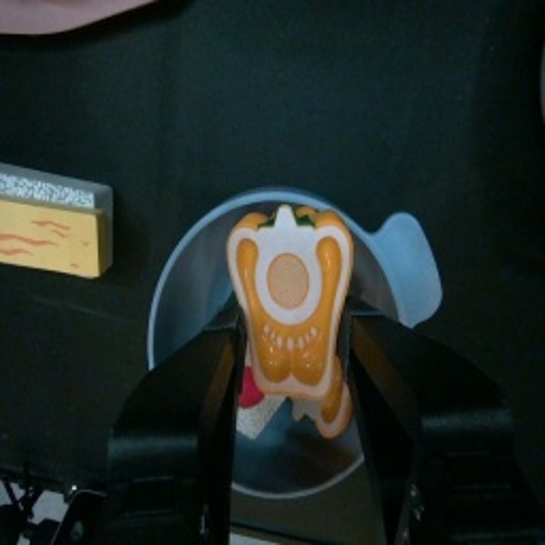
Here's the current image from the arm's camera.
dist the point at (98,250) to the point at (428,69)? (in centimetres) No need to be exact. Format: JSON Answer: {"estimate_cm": 17}
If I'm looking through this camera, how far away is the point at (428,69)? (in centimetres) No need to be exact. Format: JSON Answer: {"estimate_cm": 16}
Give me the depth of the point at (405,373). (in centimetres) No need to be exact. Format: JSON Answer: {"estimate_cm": 8}
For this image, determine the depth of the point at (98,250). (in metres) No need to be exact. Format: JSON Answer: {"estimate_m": 0.17}
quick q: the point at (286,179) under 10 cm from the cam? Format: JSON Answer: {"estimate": false}
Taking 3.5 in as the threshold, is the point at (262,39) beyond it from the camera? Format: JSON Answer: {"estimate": true}
